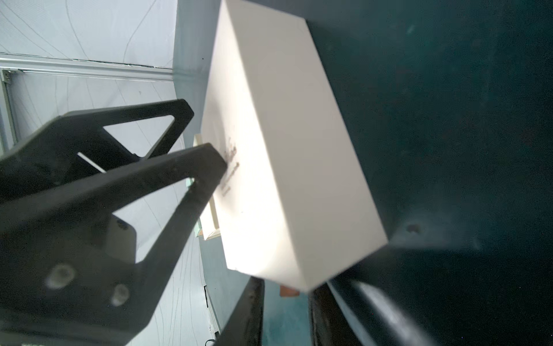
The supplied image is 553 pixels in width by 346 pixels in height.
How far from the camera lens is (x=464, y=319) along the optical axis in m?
0.052

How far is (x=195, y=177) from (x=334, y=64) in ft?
0.240

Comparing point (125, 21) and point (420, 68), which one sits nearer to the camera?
point (420, 68)

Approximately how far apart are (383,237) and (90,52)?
811mm

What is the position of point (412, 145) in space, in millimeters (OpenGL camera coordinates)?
(41, 7, -59)

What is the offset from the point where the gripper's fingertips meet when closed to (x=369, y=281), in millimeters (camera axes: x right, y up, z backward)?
(31, 11, 19)

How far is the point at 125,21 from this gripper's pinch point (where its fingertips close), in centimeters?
65.6

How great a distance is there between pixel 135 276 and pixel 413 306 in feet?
0.336

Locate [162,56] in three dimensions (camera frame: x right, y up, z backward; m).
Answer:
(-0.367, 0.340, -0.617)

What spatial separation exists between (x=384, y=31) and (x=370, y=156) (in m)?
0.038

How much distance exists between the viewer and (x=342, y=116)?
0.078 metres

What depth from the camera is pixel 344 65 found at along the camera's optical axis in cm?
7.5

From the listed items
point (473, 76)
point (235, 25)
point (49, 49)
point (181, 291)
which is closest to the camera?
point (473, 76)

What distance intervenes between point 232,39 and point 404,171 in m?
0.071

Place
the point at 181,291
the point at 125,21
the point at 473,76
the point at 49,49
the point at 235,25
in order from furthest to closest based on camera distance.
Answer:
the point at 181,291 > the point at 49,49 > the point at 125,21 > the point at 235,25 > the point at 473,76

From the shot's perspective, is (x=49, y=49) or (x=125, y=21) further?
(x=49, y=49)

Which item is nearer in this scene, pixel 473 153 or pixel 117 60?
pixel 473 153

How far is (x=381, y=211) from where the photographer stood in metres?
0.069

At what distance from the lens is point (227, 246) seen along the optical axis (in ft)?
0.377

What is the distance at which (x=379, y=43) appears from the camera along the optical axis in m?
0.063

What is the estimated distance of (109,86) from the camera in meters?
0.623

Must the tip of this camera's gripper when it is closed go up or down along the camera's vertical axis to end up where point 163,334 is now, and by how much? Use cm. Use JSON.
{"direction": "down", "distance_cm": 52.8}

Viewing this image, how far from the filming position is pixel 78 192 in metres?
0.062

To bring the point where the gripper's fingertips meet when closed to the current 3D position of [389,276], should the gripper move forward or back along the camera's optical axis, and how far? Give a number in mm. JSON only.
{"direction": "back", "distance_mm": 26}

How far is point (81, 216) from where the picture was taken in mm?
62

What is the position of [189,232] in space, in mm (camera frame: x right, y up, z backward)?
(-40, -26, -89)

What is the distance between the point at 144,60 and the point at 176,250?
2.453 ft
